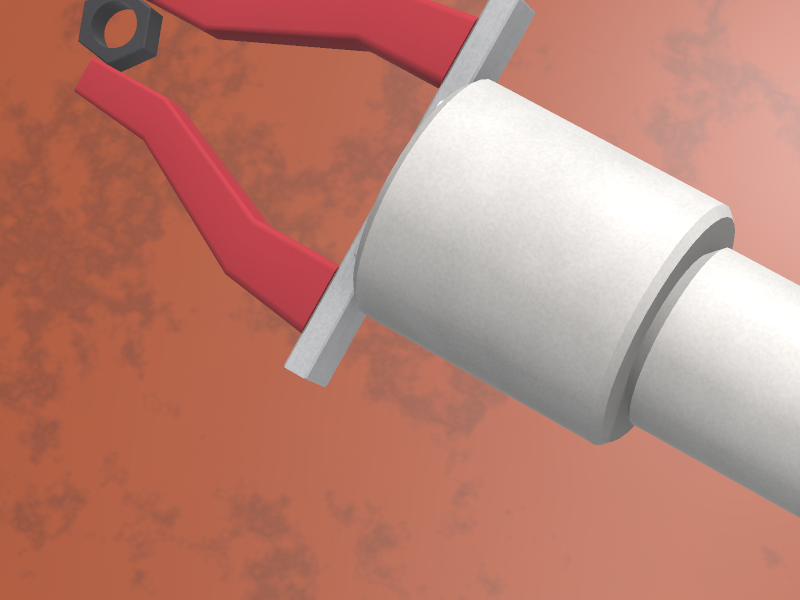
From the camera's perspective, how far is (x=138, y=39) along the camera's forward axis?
70.7 centimetres

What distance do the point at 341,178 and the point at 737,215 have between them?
0.25 m

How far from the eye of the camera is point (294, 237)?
2017mm

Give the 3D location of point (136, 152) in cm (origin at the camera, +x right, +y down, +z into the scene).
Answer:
(-16.9, -9.5, 203.1)

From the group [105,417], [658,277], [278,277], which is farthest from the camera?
[105,417]

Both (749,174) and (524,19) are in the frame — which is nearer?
(524,19)

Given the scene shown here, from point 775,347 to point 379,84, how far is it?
1408 mm

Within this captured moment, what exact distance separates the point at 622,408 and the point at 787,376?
0.138ft

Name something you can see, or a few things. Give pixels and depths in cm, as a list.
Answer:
- nut (133,49): 70.7 cm

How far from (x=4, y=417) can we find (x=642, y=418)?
136.2 centimetres

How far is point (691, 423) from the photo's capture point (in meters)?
0.65

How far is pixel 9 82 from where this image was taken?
204.3cm

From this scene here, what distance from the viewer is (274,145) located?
6.666 ft

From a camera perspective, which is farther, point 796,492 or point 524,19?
point 524,19

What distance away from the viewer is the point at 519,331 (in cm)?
65.5

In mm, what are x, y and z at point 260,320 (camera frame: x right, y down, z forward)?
(-88, 13, 2003)

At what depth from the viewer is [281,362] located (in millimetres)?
1997

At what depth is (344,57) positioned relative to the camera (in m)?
2.05
